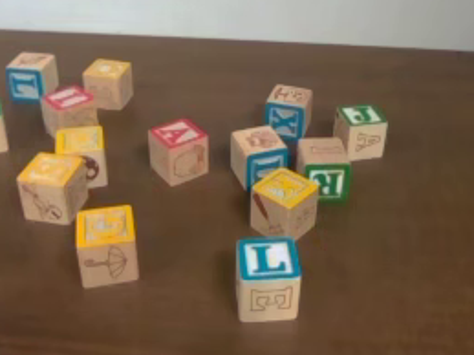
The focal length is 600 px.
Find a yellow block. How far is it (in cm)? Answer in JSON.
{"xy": [105, 227], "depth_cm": 32.4}
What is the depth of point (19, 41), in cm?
61.8
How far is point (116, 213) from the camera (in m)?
0.334
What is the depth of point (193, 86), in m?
0.542
